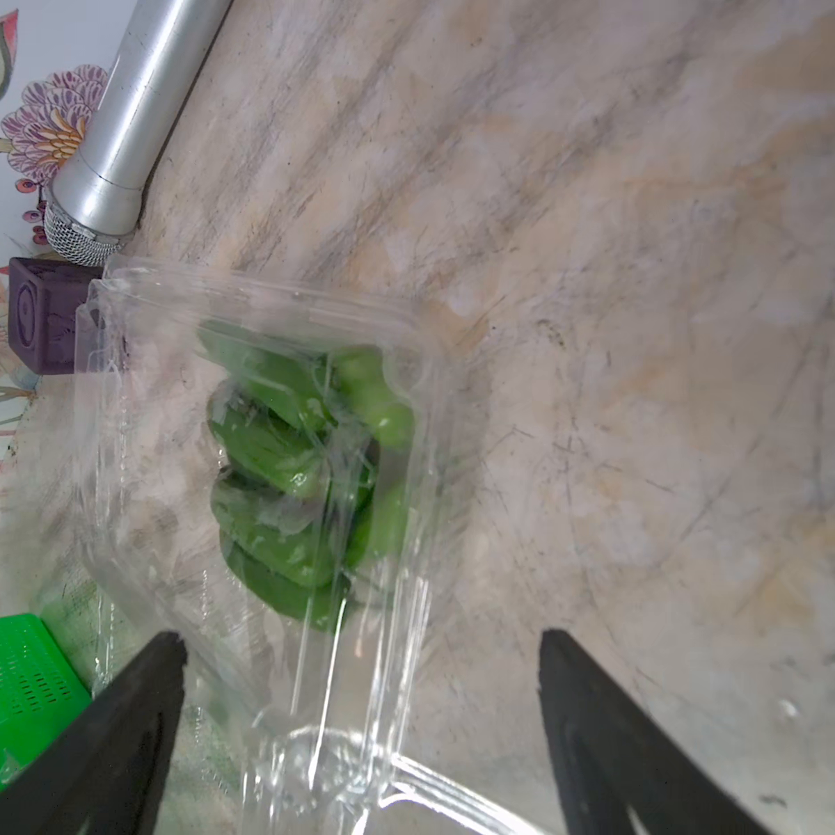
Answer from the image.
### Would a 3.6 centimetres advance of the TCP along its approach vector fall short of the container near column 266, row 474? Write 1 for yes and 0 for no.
1

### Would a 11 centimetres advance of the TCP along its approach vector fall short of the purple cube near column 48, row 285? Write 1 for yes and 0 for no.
1

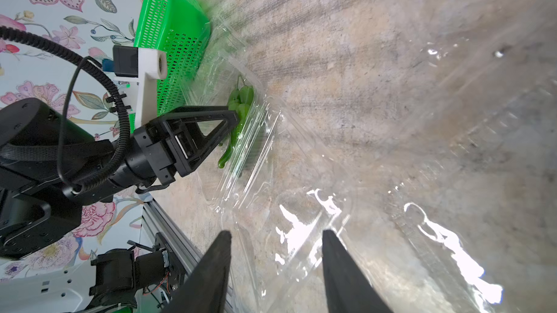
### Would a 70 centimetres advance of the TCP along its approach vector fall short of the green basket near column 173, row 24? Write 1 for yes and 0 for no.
0

